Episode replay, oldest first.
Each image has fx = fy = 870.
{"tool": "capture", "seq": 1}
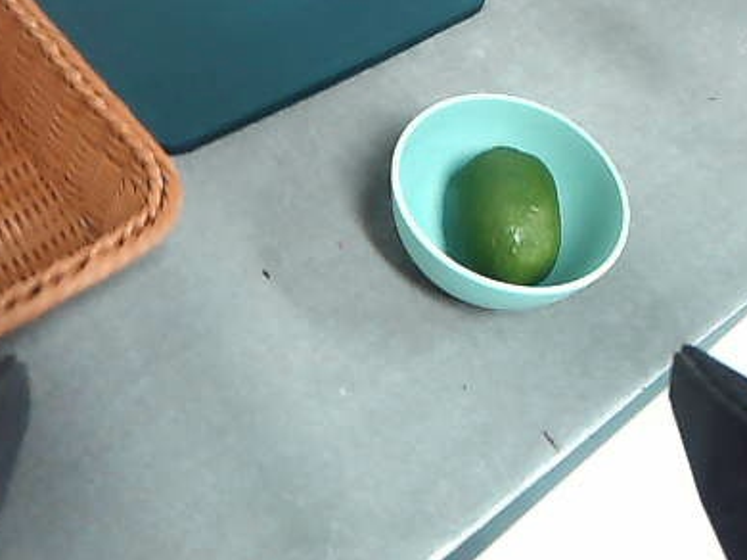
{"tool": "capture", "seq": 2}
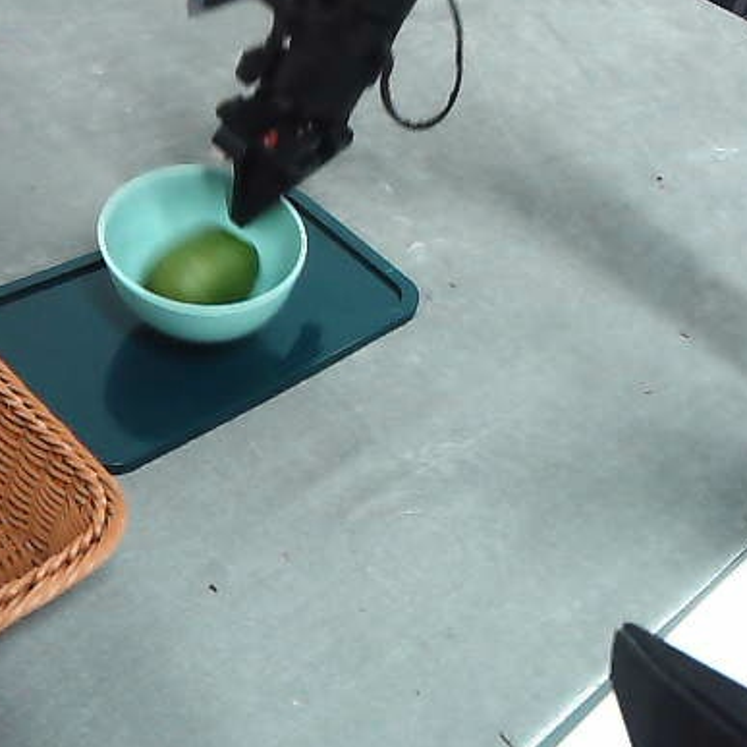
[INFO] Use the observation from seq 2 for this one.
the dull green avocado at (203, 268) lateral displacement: 5.5 cm left
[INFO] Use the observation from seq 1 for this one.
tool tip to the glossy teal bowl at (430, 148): 34.7 cm
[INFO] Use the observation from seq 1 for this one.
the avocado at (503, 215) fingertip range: 32.1 cm
